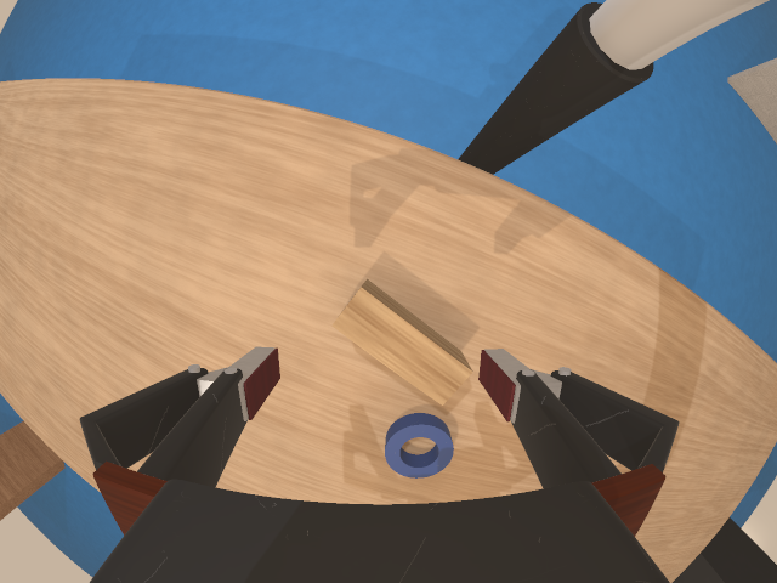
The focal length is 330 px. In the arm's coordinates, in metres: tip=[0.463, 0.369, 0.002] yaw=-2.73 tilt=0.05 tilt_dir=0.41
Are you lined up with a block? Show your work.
Block: at (403, 343)
Where the gripper would land: (384, 325)
Error right in the image ≈ 0.011 m
Error up in the image ≈ -0.011 m
Image right, in the arm's axes = (cos(yaw), sin(yaw)) = (cos(-2.73), sin(-2.73)) = (-0.916, -0.400)
Image up, in the arm's axes = (-sin(yaw), cos(yaw)) = (0.400, -0.916)
Move = error right × image right + error up × image up = 0.011 × (-0.916, -0.400) + (-0.011) × (0.400, -0.916) = (-0.014, 0.006) m
Target = tip + move = (0.463, 0.369) + (-0.014, 0.006) = (0.449, 0.375) m
Length of the move = √((-0.014)² + 0.006²) = 0.015 m
Lined up (within 0.02 m)? 0.015 < 0.02, so yes
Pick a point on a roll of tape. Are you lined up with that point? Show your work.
Roll of tape: at (424, 460)
Where the gripper would land: (384, 325)
Error right in the image ≈ 0.034 m
Error up in the image ≈ -0.129 m
Image right, in the arm's axes = (cos(yaw), sin(yaw)) = (cos(-2.73), sin(-2.73)) = (-0.916, -0.400)
Image up, in the arm's axes = (-sin(yaw), cos(yaw)) = (0.400, -0.916)
Move = error right × image right + error up × image up = 0.034 × (-0.916, -0.400) + (-0.129) × (0.400, -0.916) = (-0.083, 0.105) m
Target = tip + move = (0.463, 0.369) + (-0.083, 0.105) = (0.380, 0.474) m
Length of the move = √((-0.083)² + 0.105²) = 0.134 m
Lined up (within 0.02 m)? 0.134 ≥ 0.02, so no
